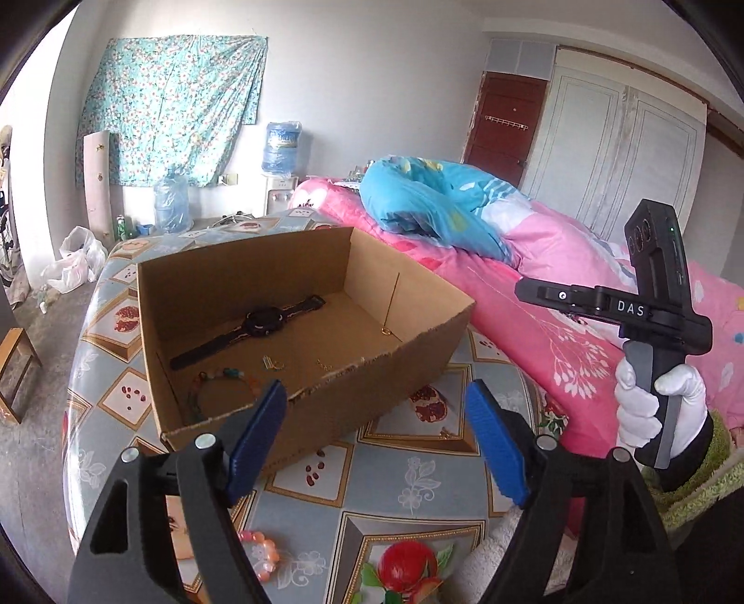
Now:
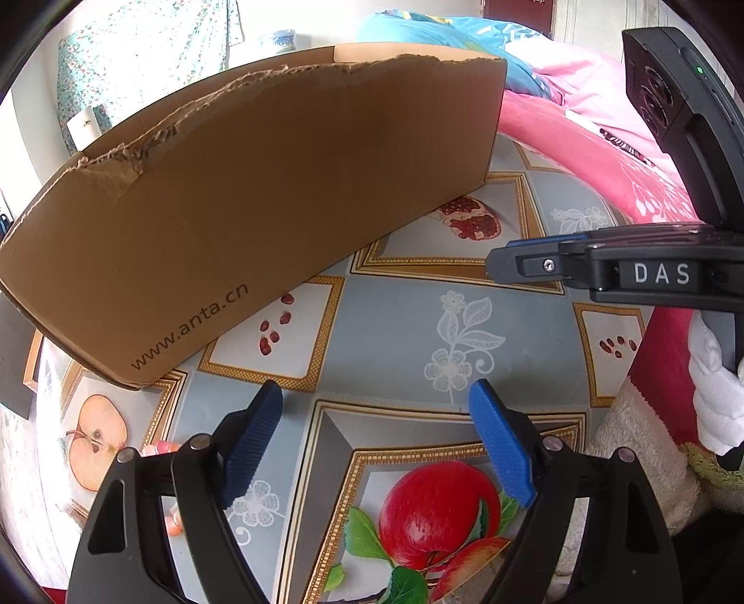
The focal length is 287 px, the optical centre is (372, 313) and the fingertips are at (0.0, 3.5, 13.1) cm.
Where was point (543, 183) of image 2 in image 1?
[483, 373]
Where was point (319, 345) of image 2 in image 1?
[342, 483]
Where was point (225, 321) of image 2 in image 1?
[283, 464]
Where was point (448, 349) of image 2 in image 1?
[410, 488]
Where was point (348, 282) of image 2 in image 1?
[356, 447]
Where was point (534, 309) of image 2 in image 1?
[460, 466]
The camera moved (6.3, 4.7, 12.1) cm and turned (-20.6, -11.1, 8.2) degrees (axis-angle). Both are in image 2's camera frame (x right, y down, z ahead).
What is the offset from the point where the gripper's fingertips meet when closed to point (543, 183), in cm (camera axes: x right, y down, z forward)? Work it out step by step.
Match in image 1: (483, 373)
Lens distortion: too large to triangulate
Depth ~ 20.7 cm
Right of the camera ~ 15.5 cm
Down from the camera ~ -11.8 cm
Offset = (right, down, depth) - fingertips = (15.5, -11.8, 20.7) - (0.0, 3.5, 13.1) = (15.5, -15.3, 7.6) cm
Between the fingers? no
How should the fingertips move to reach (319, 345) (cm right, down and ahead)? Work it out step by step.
Match in image 1: (342, 483)
Lens distortion: noticeable, but triangulation still works here
Corrected for the turn = (342, 483) rotated by (20.6, 11.1, -8.2) degrees = (413, 363)
Shift in x = 413 - 319 = 94 px
Pixels from centre = 413 - 372 = 41 px
Depth = (focal length * move right - pixels from centre * move ahead) / shift = (287 * 6.3 - 41 * 12.1) / 94 = (1808.1 - 496.1) / 94 = 1312 / 94 = 14.0 cm
Right of the camera = (x - centre x) * depth / focal length = (319 - 372) * 14.0 / 287 = -2.6 cm
Down from the camera = (y - centre y) * depth / focal length = (345 - 313) * 14.0 / 287 = 1.6 cm
Offset = (right, down, depth) - fingertips = (-2.6, 1.6, 14.0) - (0.0, 3.5, 13.1) = (-2.6, -1.9, 0.9) cm
Between the fingers? maybe
